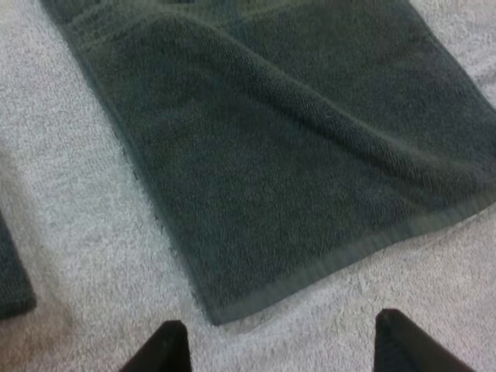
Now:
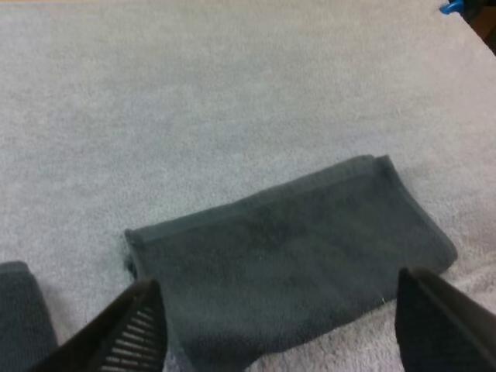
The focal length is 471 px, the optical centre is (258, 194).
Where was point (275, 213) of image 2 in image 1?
out of view
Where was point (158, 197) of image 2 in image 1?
out of view
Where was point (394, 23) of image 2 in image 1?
out of view
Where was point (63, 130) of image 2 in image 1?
out of view
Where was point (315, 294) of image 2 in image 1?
[281, 56]
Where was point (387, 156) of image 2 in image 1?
out of view
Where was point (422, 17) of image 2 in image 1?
out of view
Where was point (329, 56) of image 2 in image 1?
out of view
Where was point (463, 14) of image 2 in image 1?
out of view
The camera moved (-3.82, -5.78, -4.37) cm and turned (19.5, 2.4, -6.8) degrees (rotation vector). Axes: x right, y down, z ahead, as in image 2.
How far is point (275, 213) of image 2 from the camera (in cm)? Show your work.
Same point in image 1: out of view, so can't triangulate
Depth ≈ 39.8 cm
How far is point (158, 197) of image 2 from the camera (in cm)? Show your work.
Same point in image 1: out of view, so can't triangulate
Depth ≈ 37.0 cm
